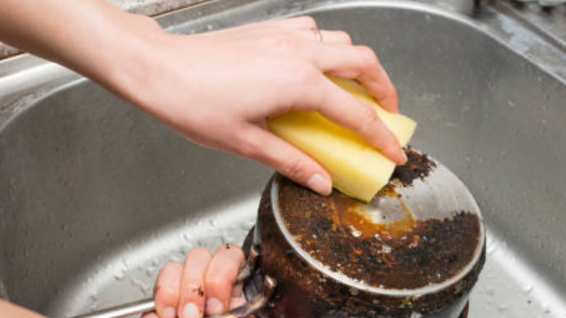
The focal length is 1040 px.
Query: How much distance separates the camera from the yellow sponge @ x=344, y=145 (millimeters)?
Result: 655 millimeters, roughly.
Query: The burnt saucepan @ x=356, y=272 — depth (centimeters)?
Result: About 61.6 centimeters from the camera.
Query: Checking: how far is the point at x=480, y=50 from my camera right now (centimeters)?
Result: That's 89.1 centimeters.
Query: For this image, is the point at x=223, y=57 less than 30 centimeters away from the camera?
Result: no
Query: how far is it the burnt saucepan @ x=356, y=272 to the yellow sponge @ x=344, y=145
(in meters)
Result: About 0.087 meters, straight-line.
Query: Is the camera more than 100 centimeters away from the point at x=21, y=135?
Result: no
